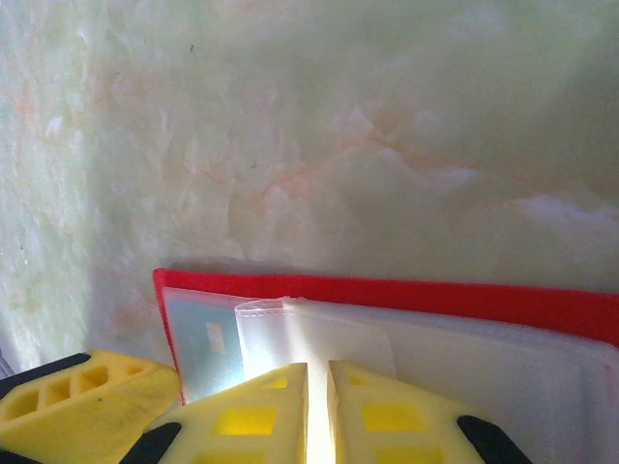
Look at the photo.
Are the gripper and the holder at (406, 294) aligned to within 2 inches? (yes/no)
yes
